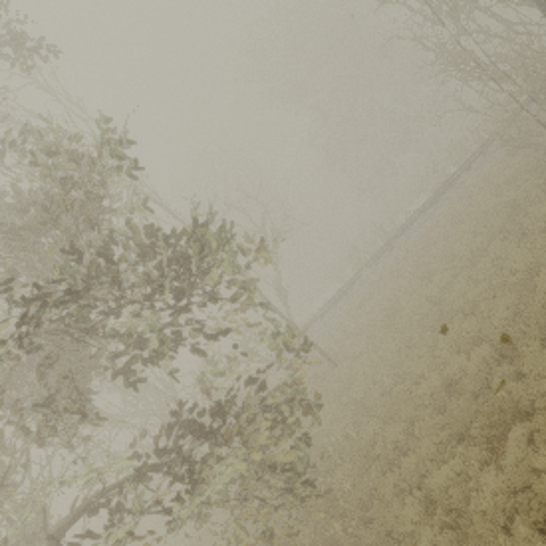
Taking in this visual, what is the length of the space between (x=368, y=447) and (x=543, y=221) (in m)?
6.28

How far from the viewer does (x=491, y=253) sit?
15.0 m

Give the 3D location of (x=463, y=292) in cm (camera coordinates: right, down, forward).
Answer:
(433, 45, 1379)

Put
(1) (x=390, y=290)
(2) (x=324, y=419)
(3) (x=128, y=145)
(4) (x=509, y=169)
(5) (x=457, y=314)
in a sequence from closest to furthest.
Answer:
(3) (x=128, y=145) < (5) (x=457, y=314) < (2) (x=324, y=419) < (4) (x=509, y=169) < (1) (x=390, y=290)

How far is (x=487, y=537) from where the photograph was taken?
23.6ft

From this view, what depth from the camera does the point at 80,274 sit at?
31.0 feet

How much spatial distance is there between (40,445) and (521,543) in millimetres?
6149

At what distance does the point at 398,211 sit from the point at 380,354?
90.4 ft

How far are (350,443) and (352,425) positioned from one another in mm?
1748

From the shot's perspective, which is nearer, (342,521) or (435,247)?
(342,521)

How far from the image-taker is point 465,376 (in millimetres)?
11576

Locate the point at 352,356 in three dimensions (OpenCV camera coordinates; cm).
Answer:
(274, 269, 2094)

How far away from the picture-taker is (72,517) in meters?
10.5

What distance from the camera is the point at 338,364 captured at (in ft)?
66.1

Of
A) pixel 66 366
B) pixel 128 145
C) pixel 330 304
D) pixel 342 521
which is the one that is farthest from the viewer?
pixel 330 304

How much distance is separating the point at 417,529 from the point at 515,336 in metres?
3.74

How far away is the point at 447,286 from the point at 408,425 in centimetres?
497

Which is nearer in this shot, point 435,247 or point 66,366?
point 66,366

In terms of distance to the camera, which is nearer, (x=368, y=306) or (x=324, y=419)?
(x=324, y=419)

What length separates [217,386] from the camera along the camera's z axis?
11055mm
